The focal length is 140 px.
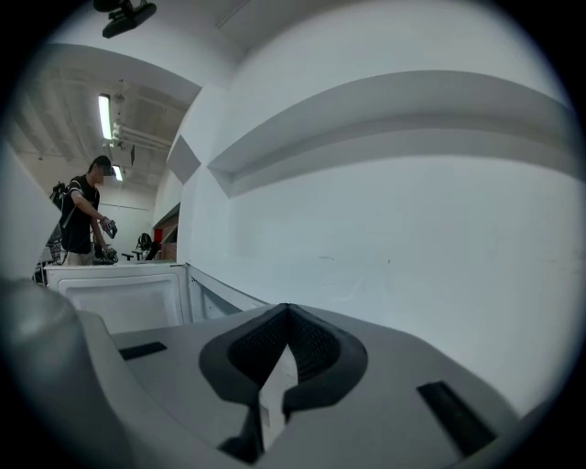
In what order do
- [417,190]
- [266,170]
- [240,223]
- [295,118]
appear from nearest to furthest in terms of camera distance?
[417,190]
[295,118]
[266,170]
[240,223]

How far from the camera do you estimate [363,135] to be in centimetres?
35.9

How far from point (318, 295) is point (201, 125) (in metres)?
1.012

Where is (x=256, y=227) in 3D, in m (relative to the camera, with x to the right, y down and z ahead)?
(-0.155, -0.030, 0.589)

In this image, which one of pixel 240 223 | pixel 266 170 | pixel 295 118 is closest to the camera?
pixel 295 118

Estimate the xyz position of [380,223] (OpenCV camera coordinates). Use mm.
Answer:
(235, -28, 333)

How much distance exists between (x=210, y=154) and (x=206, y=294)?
0.677 metres

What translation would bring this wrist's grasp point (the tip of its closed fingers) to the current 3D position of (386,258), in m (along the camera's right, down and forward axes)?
(0.254, 0.011, 0.211)

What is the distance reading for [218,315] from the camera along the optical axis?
0.374 m

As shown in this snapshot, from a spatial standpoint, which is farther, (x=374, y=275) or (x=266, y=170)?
(x=266, y=170)

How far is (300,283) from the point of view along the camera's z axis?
45.1 centimetres

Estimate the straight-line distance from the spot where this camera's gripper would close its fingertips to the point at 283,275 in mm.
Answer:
398

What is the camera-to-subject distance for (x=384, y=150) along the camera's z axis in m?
0.326

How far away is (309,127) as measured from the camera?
41.1cm

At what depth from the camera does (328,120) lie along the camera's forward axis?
0.369 meters

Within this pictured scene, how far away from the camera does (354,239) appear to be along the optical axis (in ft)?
1.211

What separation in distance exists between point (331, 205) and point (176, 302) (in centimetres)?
52.3

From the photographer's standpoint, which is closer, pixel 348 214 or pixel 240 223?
pixel 348 214

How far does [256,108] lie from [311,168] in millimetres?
322

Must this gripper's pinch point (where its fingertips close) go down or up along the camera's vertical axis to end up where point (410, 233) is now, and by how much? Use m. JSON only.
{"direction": "up", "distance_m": 0.056}

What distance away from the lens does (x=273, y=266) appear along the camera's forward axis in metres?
0.523

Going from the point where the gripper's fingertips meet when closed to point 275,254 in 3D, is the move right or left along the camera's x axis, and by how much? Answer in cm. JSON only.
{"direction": "left", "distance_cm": 5.9}

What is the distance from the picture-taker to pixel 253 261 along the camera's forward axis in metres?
0.587

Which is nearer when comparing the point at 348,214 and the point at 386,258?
the point at 386,258

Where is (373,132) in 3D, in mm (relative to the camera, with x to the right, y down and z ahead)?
(255, -322, 341)

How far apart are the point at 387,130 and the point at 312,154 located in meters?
0.264

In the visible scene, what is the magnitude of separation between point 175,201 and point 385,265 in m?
1.732
